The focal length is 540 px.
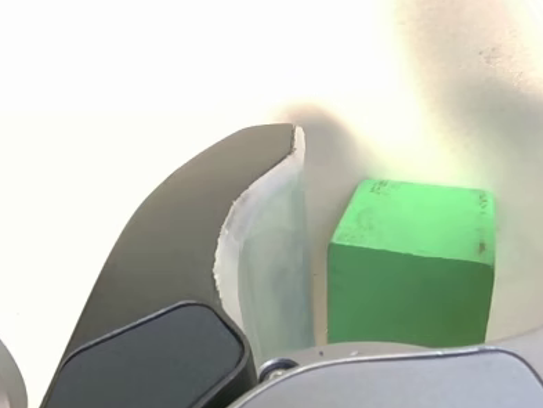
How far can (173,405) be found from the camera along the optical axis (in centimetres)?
6.4

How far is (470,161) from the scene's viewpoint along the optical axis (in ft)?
0.505

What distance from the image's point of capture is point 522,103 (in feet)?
0.464

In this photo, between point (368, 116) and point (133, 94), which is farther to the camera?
point (133, 94)

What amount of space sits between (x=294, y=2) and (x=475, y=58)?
5.3 cm

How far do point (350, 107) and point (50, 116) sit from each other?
11.2 centimetres

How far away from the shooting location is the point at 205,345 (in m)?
0.070

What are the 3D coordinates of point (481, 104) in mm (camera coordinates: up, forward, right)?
(28, 146, 58)

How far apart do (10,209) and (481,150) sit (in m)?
0.189

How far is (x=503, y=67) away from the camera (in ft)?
0.458

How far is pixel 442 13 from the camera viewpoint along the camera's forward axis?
0.455 ft

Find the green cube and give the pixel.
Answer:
[412,271]

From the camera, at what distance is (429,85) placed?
0.148 metres

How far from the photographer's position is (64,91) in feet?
0.632

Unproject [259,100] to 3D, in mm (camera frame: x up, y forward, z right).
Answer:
(32, 168, -4)

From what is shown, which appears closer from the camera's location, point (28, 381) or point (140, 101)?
point (140, 101)

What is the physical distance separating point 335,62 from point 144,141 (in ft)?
0.246

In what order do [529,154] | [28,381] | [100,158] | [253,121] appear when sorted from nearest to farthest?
[529,154], [253,121], [100,158], [28,381]
